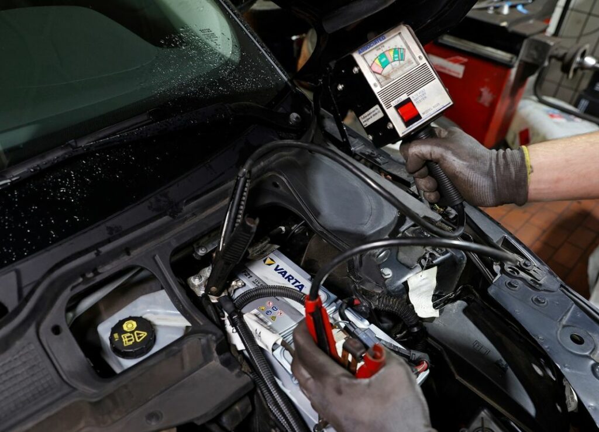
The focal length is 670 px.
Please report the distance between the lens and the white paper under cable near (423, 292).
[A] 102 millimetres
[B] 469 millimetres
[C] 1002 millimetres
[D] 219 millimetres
[C]
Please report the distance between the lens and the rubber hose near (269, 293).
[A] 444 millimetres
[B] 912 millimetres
[B]
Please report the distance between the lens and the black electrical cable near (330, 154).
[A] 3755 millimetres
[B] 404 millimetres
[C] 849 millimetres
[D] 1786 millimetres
[C]
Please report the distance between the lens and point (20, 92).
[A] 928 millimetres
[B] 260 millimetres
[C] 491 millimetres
[A]
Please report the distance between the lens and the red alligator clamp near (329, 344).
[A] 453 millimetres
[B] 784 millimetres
[B]
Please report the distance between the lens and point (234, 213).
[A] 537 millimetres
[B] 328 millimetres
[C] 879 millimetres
[C]
